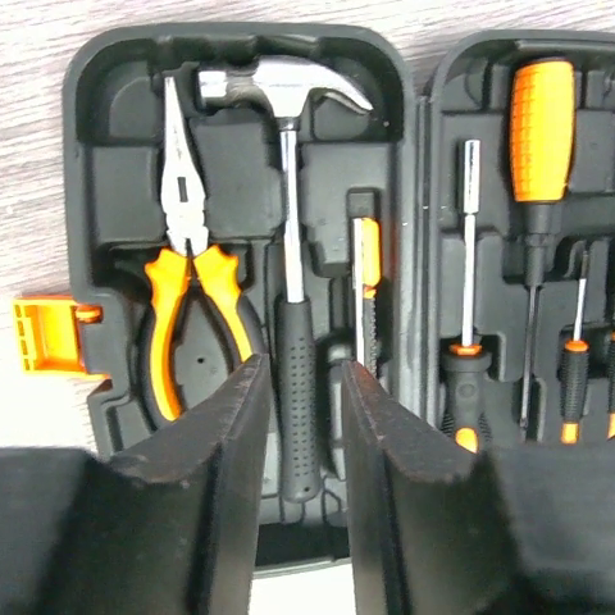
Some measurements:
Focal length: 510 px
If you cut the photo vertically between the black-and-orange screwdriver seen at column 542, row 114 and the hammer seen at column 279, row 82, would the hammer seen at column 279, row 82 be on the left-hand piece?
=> yes
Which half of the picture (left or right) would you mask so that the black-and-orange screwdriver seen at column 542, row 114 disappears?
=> right
